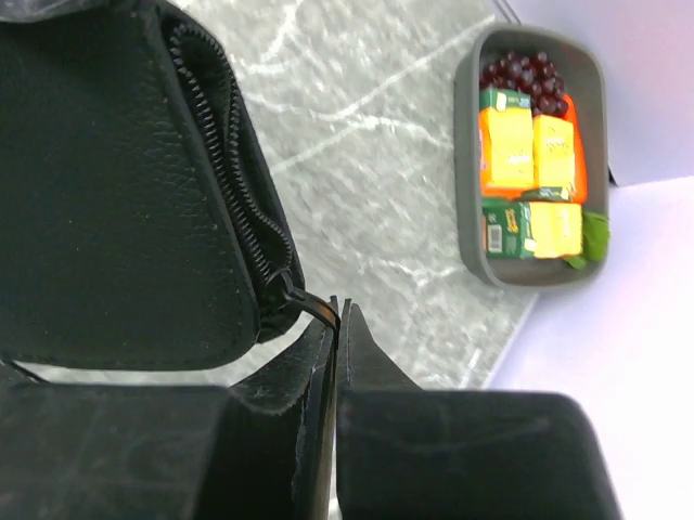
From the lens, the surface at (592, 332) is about 0.595 m away.
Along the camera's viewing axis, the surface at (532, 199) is 0.590 m out.
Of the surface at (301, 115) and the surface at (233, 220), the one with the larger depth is the surface at (301, 115).
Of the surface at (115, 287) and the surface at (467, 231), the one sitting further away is the surface at (467, 231).
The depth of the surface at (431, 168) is 0.573 m.
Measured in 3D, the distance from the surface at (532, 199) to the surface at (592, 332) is 0.205 m.
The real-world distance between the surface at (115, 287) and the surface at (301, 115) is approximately 0.420 m.
